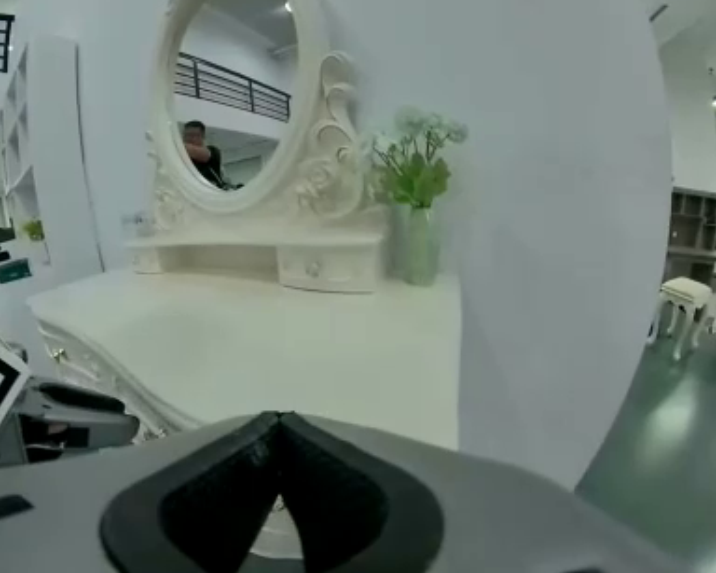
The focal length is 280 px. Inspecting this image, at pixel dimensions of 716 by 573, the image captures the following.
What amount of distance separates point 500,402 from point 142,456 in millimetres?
692

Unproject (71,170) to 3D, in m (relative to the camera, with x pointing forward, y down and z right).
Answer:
(0.787, -0.544, -1.268)

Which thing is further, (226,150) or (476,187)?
(226,150)

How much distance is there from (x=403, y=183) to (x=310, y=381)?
31.5cm

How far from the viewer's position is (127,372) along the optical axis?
22.8 centimetres

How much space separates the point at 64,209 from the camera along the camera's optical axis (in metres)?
0.788

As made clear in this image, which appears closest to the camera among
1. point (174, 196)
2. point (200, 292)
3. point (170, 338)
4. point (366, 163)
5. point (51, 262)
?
point (170, 338)

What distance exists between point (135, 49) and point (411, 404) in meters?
1.255

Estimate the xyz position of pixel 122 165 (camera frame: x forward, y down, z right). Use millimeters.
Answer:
(755, -470, -862)

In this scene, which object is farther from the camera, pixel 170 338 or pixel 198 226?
pixel 198 226

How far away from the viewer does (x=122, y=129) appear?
701 millimetres

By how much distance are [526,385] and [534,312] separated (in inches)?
6.37

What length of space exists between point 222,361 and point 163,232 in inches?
26.76

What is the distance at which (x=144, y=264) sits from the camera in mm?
622

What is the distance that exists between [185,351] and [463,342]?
0.519m

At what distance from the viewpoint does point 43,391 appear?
137mm

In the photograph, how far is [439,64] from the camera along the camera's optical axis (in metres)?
0.442

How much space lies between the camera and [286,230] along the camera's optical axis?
0.529 meters

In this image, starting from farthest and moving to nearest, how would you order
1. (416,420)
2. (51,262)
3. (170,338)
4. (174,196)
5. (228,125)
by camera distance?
(51,262), (174,196), (228,125), (170,338), (416,420)

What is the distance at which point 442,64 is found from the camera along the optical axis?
1.446 feet

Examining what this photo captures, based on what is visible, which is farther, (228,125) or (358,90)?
(228,125)

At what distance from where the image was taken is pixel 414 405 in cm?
21.9

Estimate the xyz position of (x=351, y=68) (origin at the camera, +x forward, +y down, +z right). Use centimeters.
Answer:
(45.9, -41.3, 0.9)
